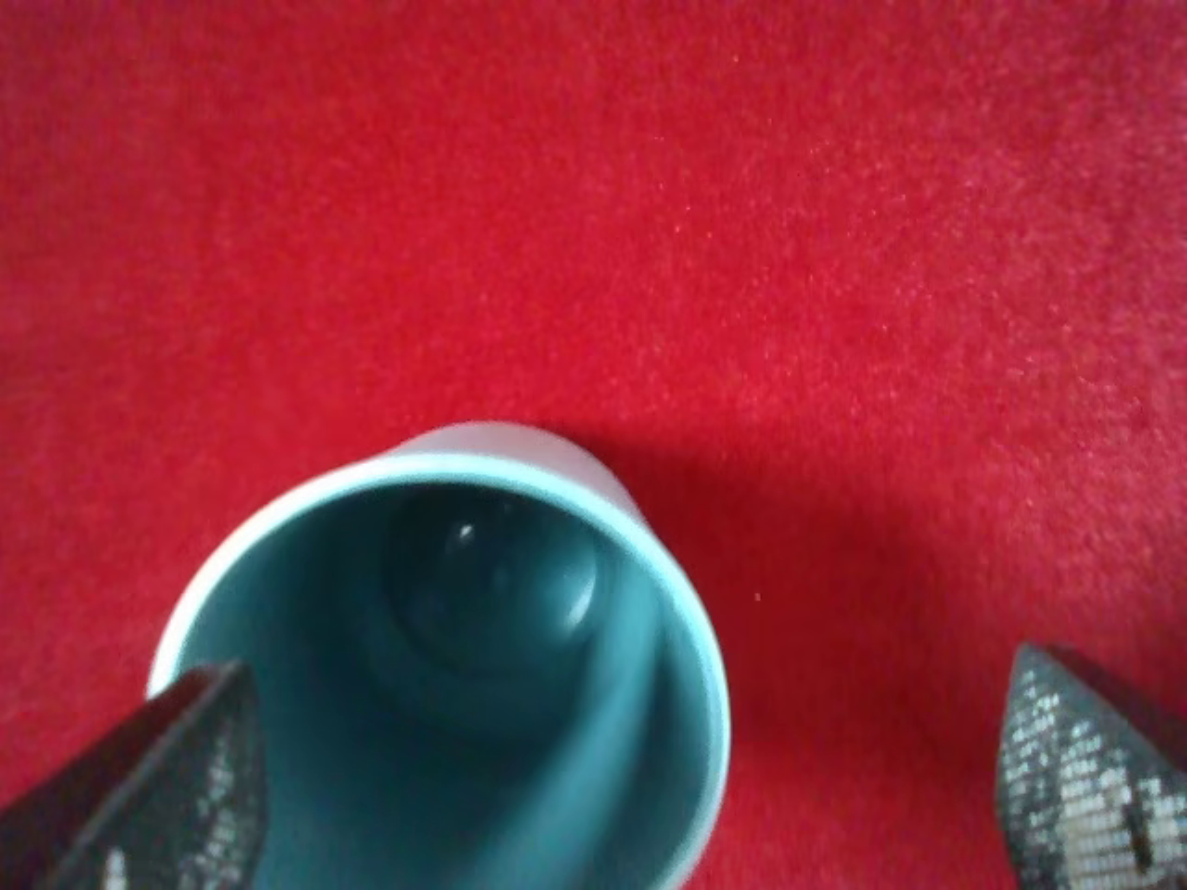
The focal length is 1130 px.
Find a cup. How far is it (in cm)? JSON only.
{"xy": [468, 629], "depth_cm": 24.7}
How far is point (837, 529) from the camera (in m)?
0.249
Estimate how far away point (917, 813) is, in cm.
25.7
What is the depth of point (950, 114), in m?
0.241
